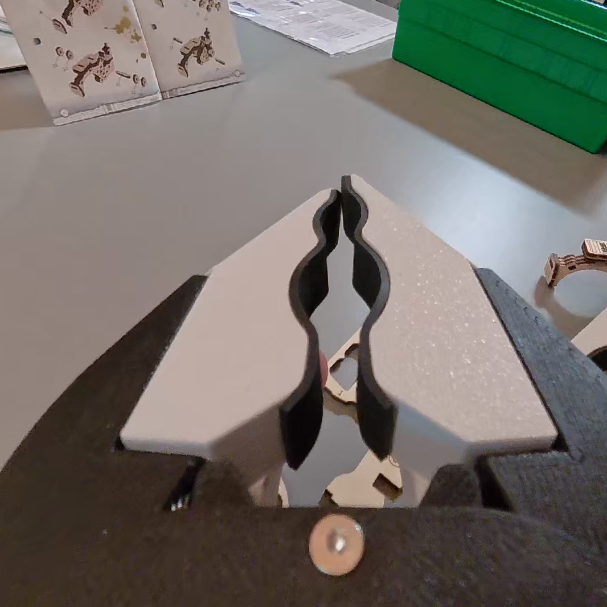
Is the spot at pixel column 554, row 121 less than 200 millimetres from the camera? No
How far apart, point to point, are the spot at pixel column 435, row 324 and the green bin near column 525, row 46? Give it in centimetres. 46.7
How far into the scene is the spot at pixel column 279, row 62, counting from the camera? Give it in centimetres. 45.8
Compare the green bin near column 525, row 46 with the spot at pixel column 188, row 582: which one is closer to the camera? spot at pixel column 188, row 582
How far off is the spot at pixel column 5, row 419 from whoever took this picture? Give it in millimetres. 187
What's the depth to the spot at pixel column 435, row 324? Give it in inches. 3.3
